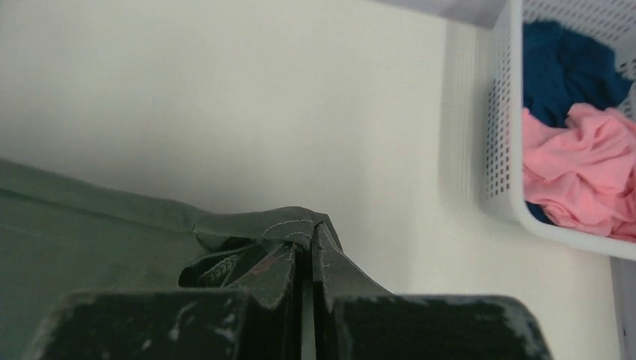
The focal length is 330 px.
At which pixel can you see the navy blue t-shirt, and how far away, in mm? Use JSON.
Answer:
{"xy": [570, 67], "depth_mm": 455}

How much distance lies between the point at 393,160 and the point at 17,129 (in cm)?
43.4

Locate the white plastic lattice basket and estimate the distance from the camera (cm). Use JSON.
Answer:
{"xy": [499, 150], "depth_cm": 38.1}

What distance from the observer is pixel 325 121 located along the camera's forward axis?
41.5 centimetres

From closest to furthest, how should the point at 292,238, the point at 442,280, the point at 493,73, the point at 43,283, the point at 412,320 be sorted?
the point at 412,320 → the point at 292,238 → the point at 43,283 → the point at 442,280 → the point at 493,73

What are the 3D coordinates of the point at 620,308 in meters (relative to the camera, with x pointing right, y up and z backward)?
(0.394, -0.165, -0.419)

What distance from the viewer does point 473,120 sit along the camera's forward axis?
0.45m

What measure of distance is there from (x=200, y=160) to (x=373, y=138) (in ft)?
0.70

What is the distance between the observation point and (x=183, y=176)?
1.215 feet

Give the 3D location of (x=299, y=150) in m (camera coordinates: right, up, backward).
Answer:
(-0.023, 0.039, -0.400)

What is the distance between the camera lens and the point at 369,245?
15.17 inches

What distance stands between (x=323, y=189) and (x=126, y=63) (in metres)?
0.29

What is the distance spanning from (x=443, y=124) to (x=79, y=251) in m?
0.45

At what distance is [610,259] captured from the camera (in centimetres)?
43.5

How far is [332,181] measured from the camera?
39.8 centimetres

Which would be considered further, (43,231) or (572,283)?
(572,283)

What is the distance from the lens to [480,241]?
41.0 centimetres

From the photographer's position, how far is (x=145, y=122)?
1.241ft

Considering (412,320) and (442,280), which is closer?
(412,320)
